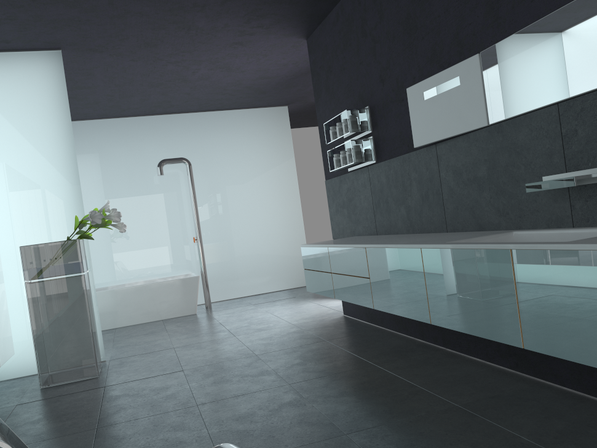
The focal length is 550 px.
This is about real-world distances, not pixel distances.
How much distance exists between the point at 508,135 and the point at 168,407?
11.0 feet

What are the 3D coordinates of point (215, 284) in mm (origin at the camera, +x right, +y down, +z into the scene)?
(-1647, 1190, 10794)

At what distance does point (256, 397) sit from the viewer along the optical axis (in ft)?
14.3

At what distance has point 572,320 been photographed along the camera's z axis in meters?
2.52

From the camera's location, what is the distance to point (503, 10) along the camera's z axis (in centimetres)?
376

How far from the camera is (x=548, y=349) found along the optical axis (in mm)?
2700

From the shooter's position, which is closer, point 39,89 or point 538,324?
point 538,324

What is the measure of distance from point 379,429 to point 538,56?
8.36ft

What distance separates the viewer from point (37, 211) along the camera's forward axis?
6398mm

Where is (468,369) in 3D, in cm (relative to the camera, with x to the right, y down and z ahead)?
(136, 116, 435)

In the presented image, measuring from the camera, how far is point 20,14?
5.49 meters

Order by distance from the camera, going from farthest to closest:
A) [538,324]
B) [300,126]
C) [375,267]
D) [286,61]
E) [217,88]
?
[300,126]
[217,88]
[286,61]
[375,267]
[538,324]

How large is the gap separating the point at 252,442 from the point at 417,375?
1567 mm

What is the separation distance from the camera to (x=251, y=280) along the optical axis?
36.1 feet

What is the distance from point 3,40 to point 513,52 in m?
5.36

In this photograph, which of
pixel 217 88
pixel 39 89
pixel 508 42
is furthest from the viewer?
pixel 217 88

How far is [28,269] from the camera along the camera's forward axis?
5.63 meters

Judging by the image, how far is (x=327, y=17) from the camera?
263 inches

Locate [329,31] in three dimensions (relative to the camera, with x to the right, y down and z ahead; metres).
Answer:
(0.37, -2.35, 6.68)

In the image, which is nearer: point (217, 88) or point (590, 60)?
point (590, 60)

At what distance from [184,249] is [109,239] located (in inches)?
55.3

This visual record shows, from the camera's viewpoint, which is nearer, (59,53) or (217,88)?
(59,53)

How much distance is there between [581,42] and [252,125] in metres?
8.46
